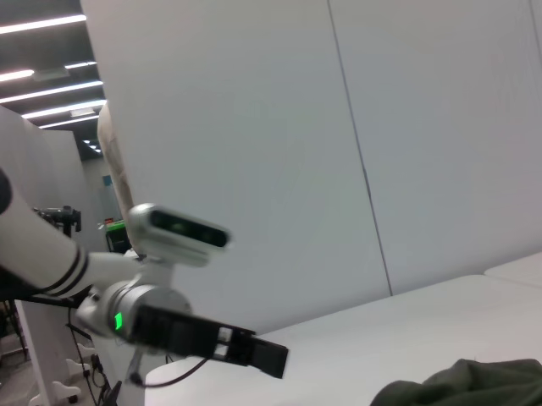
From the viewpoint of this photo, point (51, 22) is 469.4 centimetres away.
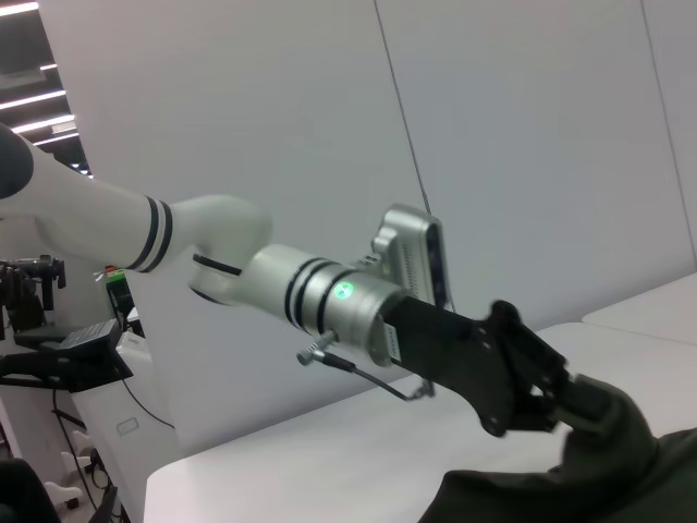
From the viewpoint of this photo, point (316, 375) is 87.9 centimetres away.
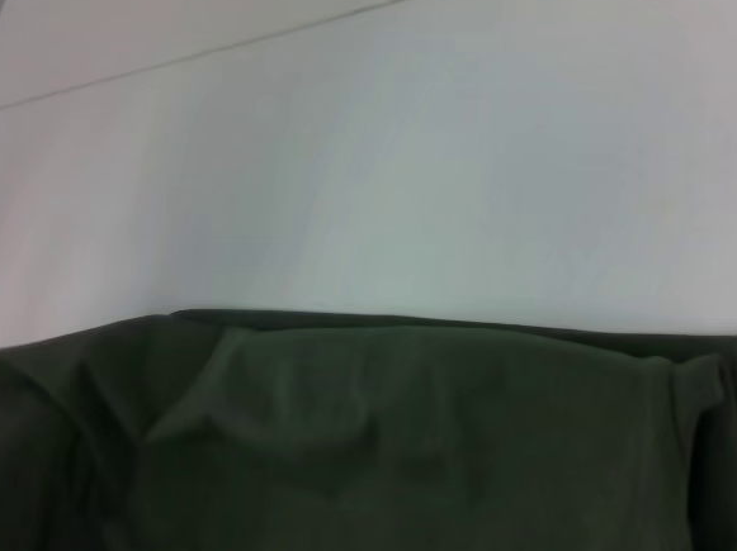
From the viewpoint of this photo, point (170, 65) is 61.3 centimetres away.
